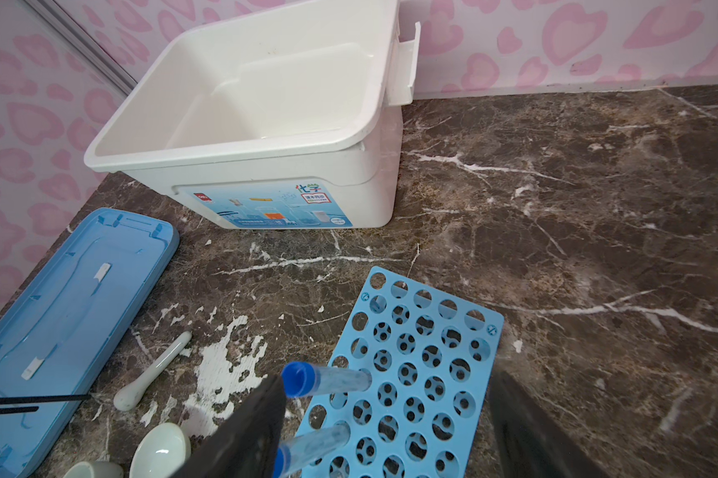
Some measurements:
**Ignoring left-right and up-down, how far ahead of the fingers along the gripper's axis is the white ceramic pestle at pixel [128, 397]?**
about 15 centimetres

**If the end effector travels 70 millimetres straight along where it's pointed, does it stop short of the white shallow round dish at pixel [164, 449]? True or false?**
true

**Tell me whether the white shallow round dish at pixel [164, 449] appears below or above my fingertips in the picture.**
below

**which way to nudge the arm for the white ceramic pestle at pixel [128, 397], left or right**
left

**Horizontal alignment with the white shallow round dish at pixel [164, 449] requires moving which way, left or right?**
left

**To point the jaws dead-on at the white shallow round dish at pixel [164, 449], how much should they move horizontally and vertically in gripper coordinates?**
23 centimetres to the left, 23 centimetres down

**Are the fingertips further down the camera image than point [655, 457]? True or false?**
false

